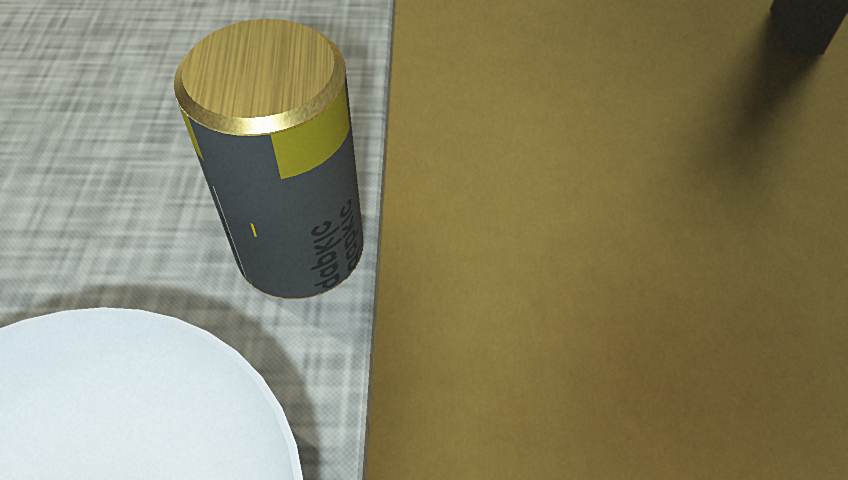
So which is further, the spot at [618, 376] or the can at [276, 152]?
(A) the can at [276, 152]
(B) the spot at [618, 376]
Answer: (B) the spot at [618, 376]
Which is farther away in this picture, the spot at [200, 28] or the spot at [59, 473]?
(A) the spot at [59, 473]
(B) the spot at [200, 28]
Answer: (B) the spot at [200, 28]
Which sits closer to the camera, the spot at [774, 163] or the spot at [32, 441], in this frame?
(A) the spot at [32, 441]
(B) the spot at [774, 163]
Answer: (A) the spot at [32, 441]
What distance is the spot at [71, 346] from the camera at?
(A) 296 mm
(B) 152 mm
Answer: (A) 296 mm
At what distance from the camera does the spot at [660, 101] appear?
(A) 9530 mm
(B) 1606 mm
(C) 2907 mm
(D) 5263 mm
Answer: (B) 1606 mm
